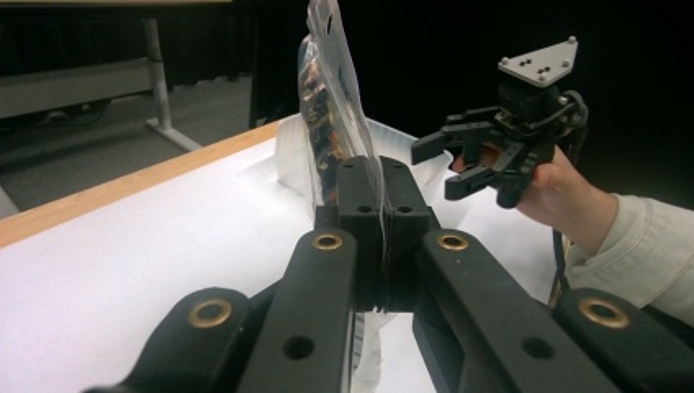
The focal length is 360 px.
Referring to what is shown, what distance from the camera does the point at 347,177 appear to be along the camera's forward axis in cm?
10.3

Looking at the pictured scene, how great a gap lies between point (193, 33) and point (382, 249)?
2.607 metres

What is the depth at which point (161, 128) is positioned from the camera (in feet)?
5.950

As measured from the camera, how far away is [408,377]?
0.324 meters

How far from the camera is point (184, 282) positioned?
371mm

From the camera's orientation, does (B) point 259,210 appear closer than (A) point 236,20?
Yes

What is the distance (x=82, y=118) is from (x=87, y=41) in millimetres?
399

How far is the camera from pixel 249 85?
102.00 inches

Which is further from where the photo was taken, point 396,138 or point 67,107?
point 67,107

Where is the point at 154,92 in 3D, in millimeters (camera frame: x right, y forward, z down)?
(-936, 1719, -508)

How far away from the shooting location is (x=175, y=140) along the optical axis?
5.850ft

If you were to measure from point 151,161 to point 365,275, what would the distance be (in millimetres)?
1838

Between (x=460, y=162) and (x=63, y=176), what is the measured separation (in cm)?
170.3

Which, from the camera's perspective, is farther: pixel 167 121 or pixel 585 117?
pixel 167 121

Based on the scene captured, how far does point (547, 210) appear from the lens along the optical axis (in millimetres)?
378

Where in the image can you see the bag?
(328, 99)

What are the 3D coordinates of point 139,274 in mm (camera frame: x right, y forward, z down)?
(-218, 371, 81)

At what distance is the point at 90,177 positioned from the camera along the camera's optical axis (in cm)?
150.3
